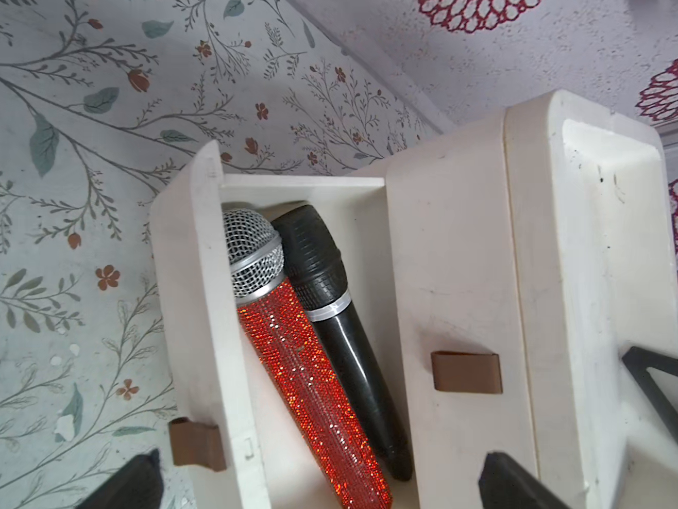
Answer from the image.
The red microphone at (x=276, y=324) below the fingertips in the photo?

No.

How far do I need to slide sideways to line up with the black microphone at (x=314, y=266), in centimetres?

Left 1.0 centimetres.

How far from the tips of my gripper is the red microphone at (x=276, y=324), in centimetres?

11.8 centimetres.

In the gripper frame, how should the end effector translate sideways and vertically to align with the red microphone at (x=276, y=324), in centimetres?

Left 3.2 centimetres, then down 3.0 centimetres.

